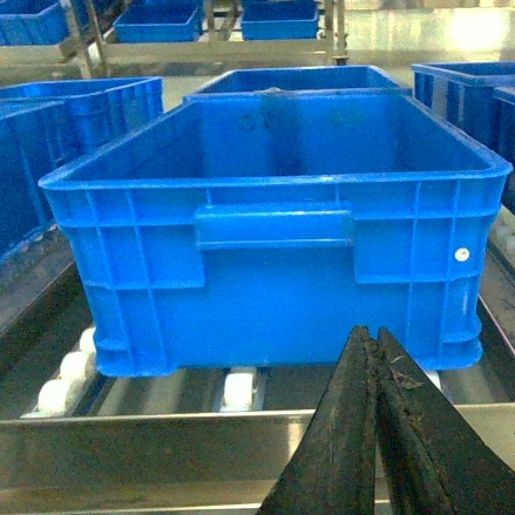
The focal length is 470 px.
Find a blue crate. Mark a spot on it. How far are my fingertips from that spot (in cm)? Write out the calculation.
Where the fingertips would meet: at (364, 346), depth ≈ 10.1 cm
Blue crate: at (277, 224), depth ≈ 29.9 cm
Forward = object depth - fingertip depth = 29.9 - 10.1 = 19.8 cm
Right of the fingertips ≈ -3.8 cm
Down from the fingertips ≈ -3.2 cm
Total distance = sqrt(forward^2 + right^2 + down^2) = sqrt(19.8^2 + (-3.8)^2 + (-3.2)^2) = 20.4 cm
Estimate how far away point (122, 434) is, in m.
0.309
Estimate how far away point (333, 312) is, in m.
0.348
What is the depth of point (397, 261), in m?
0.327
